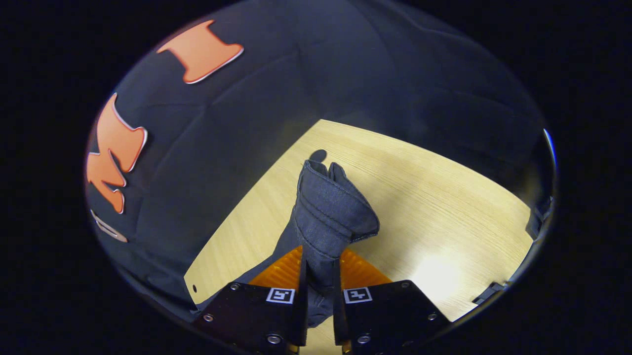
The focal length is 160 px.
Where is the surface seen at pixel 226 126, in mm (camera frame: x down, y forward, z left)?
(-166, 349, 241)

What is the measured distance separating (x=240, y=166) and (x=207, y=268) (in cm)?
47.8

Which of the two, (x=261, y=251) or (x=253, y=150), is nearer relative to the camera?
(x=261, y=251)

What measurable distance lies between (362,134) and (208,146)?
0.432m

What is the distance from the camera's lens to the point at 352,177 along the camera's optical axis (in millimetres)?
353

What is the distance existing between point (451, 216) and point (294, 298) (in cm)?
27.8

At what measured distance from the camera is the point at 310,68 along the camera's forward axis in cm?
38.0

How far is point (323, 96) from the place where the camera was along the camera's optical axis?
1.612ft

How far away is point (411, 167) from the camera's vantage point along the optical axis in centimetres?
29.3

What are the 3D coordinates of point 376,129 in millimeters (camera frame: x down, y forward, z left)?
(-296, 725, -299)

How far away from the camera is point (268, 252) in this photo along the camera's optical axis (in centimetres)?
33.5

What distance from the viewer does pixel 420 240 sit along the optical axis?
205 millimetres

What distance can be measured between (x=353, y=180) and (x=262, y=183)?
306mm

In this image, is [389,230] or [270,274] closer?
[270,274]

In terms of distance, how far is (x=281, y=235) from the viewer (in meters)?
0.342

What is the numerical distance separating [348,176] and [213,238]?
0.566 metres

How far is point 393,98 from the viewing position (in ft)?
1.703

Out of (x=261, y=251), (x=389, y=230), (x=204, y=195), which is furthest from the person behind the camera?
(x=204, y=195)

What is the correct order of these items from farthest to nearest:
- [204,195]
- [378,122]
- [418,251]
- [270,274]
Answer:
[378,122] → [204,195] → [418,251] → [270,274]

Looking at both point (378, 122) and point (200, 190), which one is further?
point (378, 122)

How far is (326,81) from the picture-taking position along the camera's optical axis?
1.469ft

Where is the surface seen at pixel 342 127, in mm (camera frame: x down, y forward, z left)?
(-201, 487, -82)

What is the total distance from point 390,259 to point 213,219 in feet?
1.860
